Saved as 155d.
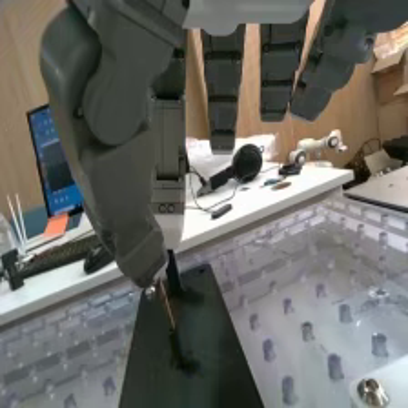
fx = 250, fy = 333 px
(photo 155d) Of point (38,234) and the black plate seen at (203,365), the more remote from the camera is point (38,234).
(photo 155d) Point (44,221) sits 218 centimetres from the camera.
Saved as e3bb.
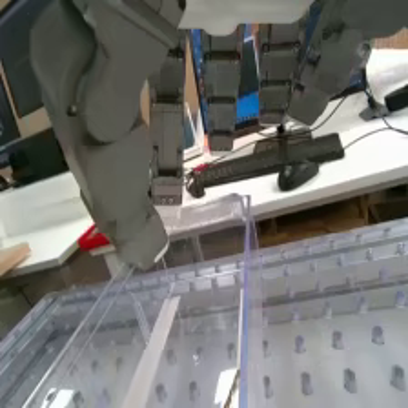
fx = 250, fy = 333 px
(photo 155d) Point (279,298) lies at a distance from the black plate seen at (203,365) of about 7 centimetres.
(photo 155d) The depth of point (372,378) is 10 centimetres.
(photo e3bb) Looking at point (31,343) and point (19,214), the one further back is point (19,214).
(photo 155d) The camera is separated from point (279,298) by 18 centimetres.
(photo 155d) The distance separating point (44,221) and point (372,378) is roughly 256 centimetres.
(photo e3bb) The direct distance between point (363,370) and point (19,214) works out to 123 centimetres.
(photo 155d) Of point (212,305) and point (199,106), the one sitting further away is point (199,106).
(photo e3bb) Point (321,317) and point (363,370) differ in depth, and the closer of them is point (363,370).
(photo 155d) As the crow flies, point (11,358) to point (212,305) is 19 centimetres.
